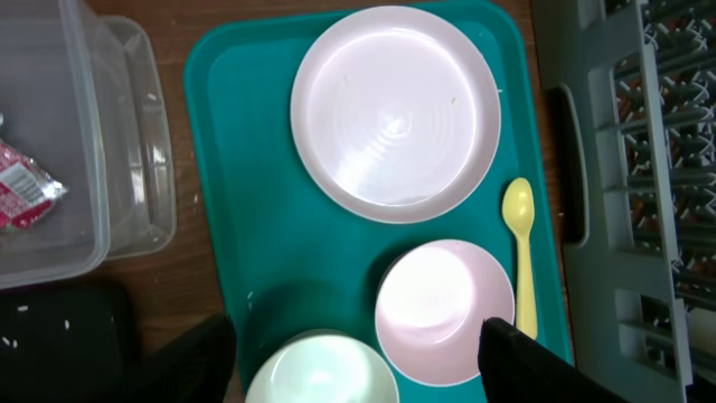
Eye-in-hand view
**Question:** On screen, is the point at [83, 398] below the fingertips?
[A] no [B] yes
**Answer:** B

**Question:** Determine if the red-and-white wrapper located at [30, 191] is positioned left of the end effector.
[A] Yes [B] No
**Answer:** A

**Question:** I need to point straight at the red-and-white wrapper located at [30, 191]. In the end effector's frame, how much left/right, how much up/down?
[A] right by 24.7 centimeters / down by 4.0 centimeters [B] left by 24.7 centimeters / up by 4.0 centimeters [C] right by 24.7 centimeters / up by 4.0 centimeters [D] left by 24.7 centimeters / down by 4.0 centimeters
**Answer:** D

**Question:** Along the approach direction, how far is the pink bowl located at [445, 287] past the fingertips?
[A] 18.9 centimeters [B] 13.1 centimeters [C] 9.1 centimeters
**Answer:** A

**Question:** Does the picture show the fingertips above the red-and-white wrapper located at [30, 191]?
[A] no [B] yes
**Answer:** A

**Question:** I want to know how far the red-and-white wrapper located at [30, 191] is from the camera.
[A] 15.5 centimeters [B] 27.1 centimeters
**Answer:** B

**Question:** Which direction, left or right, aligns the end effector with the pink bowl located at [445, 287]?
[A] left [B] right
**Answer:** B

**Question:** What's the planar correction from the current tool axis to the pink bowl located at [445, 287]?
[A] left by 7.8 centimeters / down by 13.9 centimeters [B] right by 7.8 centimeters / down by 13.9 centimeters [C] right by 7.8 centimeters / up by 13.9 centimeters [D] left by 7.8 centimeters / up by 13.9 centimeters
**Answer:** B

